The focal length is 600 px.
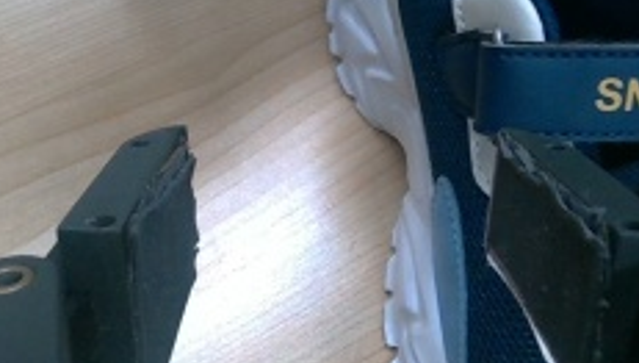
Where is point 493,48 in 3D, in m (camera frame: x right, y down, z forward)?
(0.037, -0.028, 0.129)

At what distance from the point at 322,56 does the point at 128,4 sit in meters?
0.078

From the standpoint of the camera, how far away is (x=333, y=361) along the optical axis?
18.1 centimetres

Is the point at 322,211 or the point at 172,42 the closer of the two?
the point at 322,211

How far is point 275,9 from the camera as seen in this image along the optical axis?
0.241 metres

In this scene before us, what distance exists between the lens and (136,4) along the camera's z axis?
230 mm

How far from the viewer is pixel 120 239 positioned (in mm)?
74

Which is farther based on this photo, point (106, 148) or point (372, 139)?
point (372, 139)

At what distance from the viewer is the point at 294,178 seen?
0.208 m

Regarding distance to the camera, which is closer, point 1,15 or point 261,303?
point 261,303

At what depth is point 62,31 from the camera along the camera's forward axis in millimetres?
218

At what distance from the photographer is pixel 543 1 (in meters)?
0.135

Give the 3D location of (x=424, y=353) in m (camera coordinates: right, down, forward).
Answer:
(0.029, 0.048, 0.167)

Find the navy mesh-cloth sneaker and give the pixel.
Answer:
[549,128]

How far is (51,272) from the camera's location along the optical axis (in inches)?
2.89

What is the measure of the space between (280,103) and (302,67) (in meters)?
0.019

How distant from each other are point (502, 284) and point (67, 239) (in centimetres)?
10.7

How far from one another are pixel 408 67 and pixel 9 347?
143 mm
